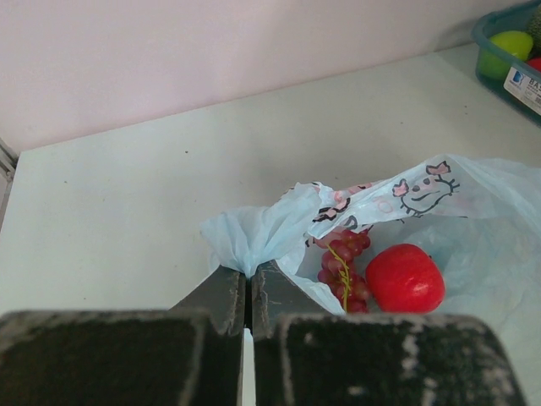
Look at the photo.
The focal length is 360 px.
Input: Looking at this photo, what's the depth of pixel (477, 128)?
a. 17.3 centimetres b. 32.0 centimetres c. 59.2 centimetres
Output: c
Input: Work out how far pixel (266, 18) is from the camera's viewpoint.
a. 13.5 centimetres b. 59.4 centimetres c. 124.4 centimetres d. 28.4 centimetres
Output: b
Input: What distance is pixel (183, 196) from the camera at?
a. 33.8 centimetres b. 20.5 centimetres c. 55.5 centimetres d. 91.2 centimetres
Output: c
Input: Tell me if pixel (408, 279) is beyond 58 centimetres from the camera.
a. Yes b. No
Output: b
